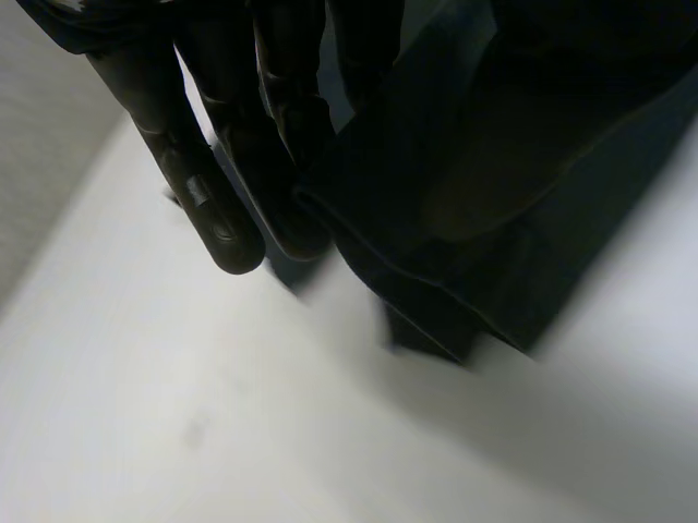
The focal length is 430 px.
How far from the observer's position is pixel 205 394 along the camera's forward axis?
1.457 feet

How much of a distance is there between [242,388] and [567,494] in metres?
0.295

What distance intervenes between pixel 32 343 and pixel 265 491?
1.467 feet

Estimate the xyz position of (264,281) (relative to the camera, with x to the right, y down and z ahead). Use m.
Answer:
(-0.095, 0.018, 0.476)

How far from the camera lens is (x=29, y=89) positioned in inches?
24.82

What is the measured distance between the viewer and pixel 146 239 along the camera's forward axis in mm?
587

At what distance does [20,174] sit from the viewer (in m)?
0.648

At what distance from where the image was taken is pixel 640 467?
291 mm

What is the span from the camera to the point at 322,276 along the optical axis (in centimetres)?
45.0

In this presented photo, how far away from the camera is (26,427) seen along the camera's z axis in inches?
20.63

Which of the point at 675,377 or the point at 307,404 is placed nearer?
the point at 675,377

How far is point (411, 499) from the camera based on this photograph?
1.092 feet

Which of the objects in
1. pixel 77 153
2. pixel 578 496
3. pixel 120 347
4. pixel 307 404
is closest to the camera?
pixel 578 496

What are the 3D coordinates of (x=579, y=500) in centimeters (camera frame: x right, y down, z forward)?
(16.0, 16.4, 29.5)

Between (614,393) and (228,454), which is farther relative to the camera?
(228,454)

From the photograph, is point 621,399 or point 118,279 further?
point 118,279

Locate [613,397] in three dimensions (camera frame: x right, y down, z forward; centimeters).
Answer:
(19.4, 9.8, 31.3)

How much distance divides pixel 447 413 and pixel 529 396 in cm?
6.6

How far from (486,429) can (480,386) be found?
3.4 centimetres

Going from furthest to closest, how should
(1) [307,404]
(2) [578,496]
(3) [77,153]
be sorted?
(3) [77,153] > (1) [307,404] > (2) [578,496]

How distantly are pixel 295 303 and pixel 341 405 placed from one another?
119 mm

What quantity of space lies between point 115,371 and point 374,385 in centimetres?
32.7

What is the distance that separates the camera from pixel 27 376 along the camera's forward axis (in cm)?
57.2
